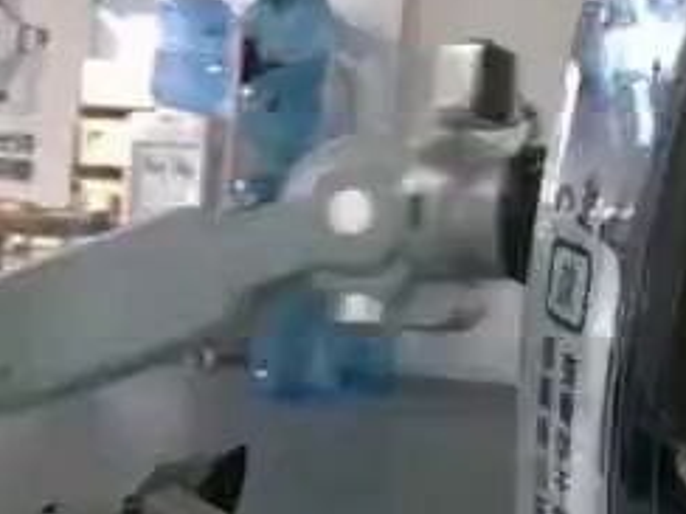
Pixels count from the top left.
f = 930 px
### Measured from the camera, is the point at <274, 49> farther than the point at <178, 259>?
1) Yes 2) No
1)

### Of the point at <456, 150> and the point at <403, 96>, which one is farther from the camera?
1) the point at <403, 96> 2) the point at <456, 150>
1)

### How far away does the point at <254, 290> sit from the point where this was shot?
1) 0.203 metres 2) 0.484 metres 3) 0.313 metres
2)

### How far does the camera sit from the point at <206, 313>?
1) 0.482 metres 2) 0.865 metres
1)

